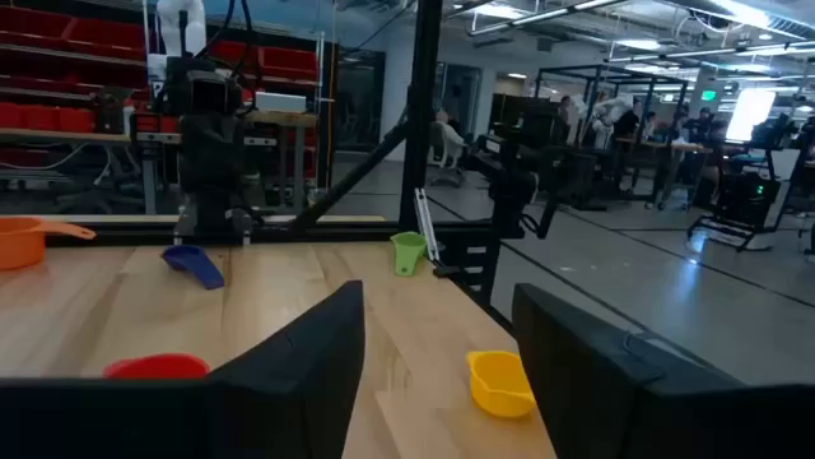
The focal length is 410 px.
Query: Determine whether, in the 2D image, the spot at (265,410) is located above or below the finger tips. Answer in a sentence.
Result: The spot at (265,410) appears below the finger tips in the 2D image.
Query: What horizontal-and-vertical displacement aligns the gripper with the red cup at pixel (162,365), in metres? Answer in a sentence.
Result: Pointing the fingers straight at the red cup at pixel (162,365) calls for a shift of 0.213 m left and 0.159 m down.
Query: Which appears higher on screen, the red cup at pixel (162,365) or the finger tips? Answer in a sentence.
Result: The finger tips are higher in the picture.
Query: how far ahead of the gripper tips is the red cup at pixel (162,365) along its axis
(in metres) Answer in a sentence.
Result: Projected onto the approach axis, the distance from the fingertips to the red cup at pixel (162,365) comes to 0.179 m.
